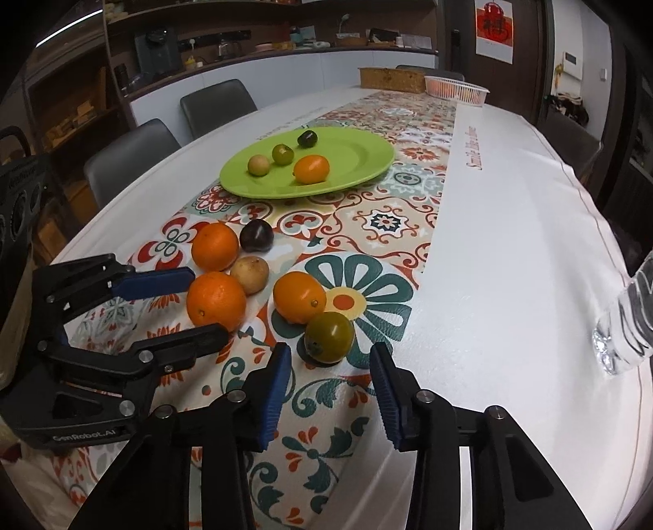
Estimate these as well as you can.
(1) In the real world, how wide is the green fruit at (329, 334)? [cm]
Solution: 2.5 centimetres.
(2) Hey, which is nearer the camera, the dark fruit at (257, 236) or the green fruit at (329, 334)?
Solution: The green fruit.
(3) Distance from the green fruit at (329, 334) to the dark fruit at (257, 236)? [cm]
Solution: 10.5 centimetres.
